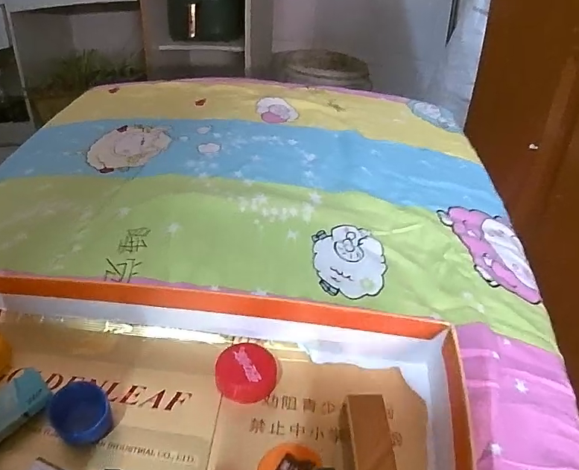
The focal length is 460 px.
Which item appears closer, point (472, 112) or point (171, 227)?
point (171, 227)

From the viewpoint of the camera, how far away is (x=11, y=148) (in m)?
1.62

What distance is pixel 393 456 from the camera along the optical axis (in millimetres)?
173

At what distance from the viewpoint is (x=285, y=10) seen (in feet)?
5.46

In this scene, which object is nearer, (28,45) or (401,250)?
(401,250)

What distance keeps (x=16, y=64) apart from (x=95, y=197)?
57.20 inches

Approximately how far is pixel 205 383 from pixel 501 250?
0.25 meters

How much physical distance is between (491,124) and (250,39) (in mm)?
890

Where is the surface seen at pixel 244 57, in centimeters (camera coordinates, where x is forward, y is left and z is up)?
(133.5, 11.6, 55.5)

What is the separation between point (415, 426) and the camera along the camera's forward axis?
20.2cm

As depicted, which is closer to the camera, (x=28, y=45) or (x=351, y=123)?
(x=351, y=123)

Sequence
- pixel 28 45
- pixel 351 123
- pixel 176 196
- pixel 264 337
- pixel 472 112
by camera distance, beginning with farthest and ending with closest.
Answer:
pixel 28 45
pixel 472 112
pixel 351 123
pixel 176 196
pixel 264 337

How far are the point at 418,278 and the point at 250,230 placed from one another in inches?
4.67

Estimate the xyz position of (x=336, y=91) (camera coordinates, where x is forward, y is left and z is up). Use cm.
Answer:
(57.6, -6.4, 19.0)

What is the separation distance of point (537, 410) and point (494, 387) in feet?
0.10

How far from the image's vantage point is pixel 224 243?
0.31 meters

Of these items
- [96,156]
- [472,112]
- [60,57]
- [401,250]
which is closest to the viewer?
[401,250]

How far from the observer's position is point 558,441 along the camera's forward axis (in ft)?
0.67

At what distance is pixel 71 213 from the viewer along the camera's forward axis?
1.090ft

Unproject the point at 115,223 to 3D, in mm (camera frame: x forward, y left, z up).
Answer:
(321, 126, 13)

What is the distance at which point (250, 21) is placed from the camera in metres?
1.26

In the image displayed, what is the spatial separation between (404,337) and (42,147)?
41.7cm

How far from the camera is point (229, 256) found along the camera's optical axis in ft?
0.97
